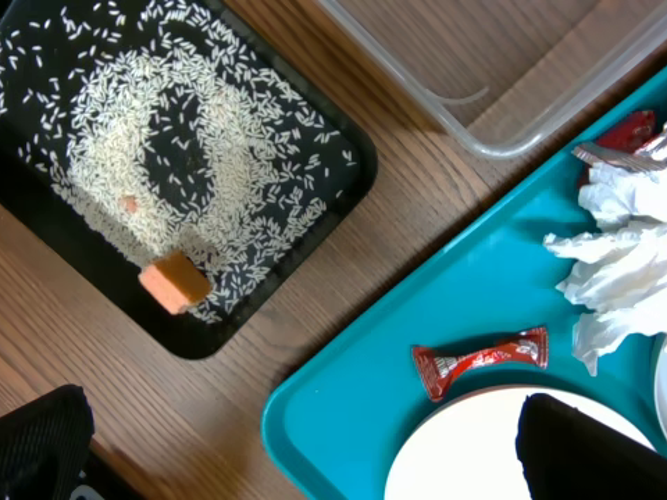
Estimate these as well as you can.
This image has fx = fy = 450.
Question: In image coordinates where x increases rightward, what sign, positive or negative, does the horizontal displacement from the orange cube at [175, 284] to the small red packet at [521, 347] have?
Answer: Positive

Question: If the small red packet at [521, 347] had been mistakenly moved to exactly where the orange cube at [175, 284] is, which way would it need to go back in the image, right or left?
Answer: Right

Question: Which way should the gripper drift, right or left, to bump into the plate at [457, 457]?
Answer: Right

